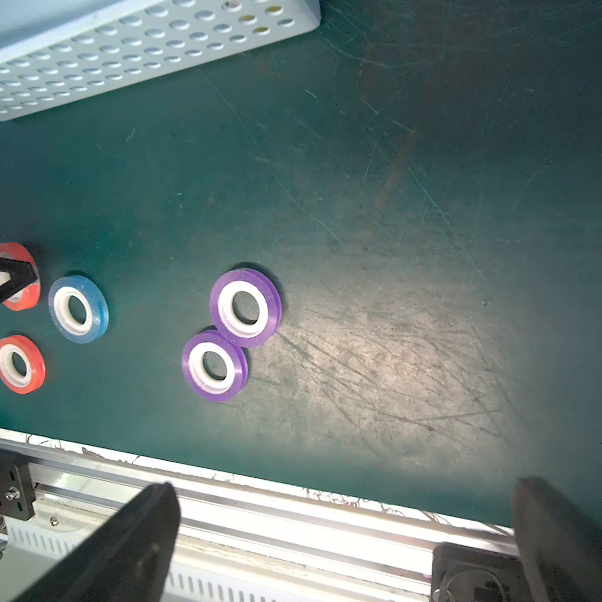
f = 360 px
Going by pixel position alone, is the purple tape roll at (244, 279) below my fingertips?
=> no
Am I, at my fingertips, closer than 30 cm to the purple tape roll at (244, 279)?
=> yes
